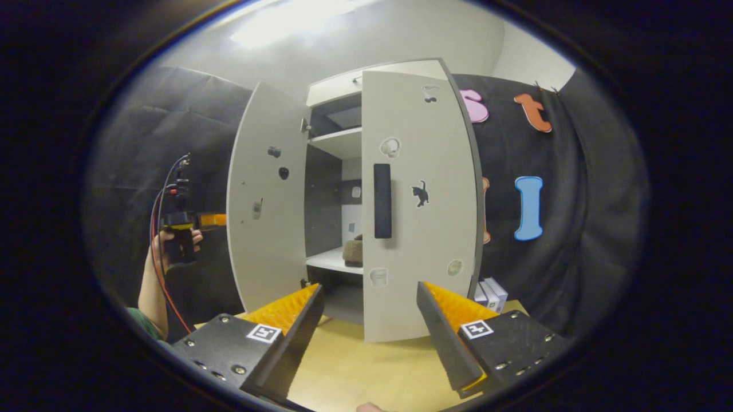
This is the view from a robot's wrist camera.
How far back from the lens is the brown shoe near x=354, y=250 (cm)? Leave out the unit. 52.7
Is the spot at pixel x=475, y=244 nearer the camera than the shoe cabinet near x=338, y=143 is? Yes.
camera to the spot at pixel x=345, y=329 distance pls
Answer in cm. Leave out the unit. 47.2
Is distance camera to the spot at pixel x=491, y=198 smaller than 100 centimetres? Yes.
